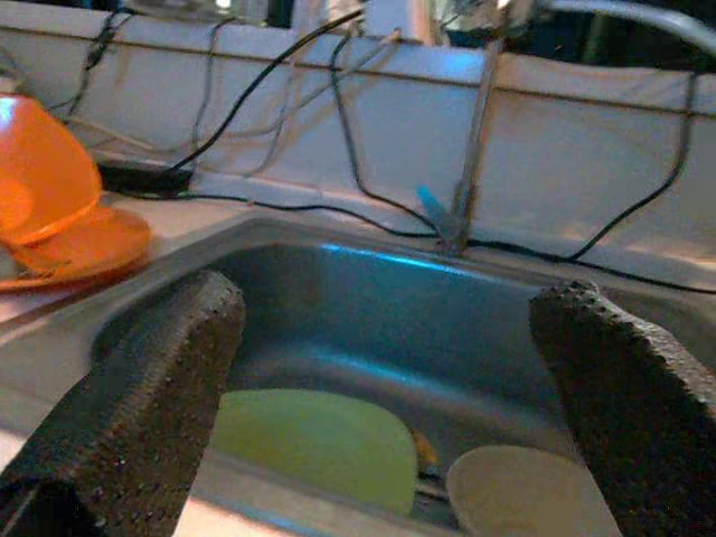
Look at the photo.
The point at 384,398 lies at roughly 54.7cm from the camera.
In camera coordinates, the point at 245,499 has a depth of 19.4cm.
distance from the point at 304,102 to the point at 19,160 is roughly 32.1cm
The depth of the point at 304,102 minus the depth of the point at 19,160 comes out to 12.8cm.
From the viewpoint of this photo, the point at 184,237 is 51.3cm away.
Along the camera's viewing axis, the point at 587,218 is 55.1cm out.
